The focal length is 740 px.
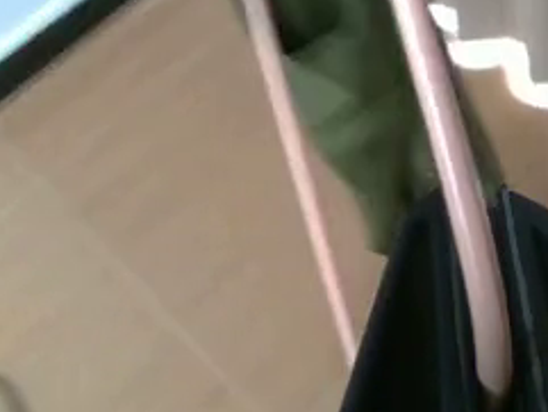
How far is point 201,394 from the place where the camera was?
1.20 m

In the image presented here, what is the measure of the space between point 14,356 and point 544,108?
3.218 feet

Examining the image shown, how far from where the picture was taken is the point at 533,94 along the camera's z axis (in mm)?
1125

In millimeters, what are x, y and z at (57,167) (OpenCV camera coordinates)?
(-401, -72, 1527)

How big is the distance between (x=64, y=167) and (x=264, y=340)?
22.56 inches

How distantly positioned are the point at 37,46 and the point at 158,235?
579 mm

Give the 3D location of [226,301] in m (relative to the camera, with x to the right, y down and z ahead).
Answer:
(-0.073, 0.158, 1.255)

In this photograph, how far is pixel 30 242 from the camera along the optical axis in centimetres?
146.4

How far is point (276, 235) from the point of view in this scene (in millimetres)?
1272

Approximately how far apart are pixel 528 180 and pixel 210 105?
625 millimetres

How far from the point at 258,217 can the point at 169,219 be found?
17.0 centimetres

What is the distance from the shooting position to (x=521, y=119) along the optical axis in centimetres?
117.7

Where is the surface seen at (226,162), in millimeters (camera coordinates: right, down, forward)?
(-78, -77, 1380)

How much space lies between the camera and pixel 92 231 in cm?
142.5

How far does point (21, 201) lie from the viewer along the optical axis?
1.52 metres

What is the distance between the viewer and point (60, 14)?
5.648 ft

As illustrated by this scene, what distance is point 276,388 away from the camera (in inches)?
45.41

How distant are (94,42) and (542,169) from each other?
0.99 metres
